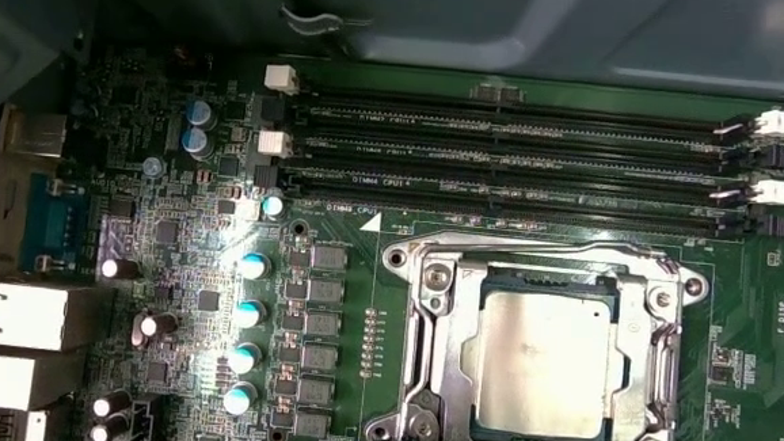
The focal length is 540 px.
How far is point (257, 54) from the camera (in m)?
0.179
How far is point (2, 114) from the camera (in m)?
0.148
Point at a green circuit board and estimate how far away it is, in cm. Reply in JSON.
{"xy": [189, 221], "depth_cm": 17.5}
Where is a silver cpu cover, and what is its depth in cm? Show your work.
Pixel: (541, 345)
Endpoints: (406, 358), (677, 374)
Size in pixels = sqrt((677 - 406)**2 + (374 - 358)**2) = 271 px
Real size ~ 8.3 cm
Distance from the camera = focal length * real size / size in pixels = 540 * 8.3 / 271 = 16.5 cm
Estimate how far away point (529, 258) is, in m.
0.169
